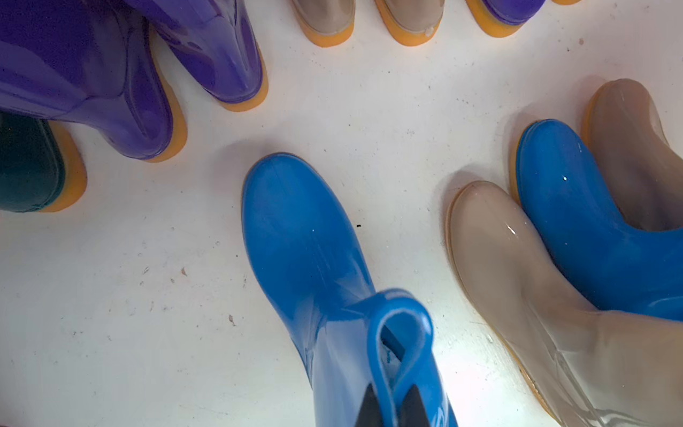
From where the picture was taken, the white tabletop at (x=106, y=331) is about 37.0 centimeters away.
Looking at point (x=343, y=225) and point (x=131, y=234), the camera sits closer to point (x=343, y=225).
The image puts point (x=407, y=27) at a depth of 35.5 centimeters.
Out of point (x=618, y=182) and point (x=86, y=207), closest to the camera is point (x=618, y=182).
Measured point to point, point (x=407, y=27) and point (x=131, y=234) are 33.2 centimeters apart.
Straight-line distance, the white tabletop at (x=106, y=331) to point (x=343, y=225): 24.2 centimeters.
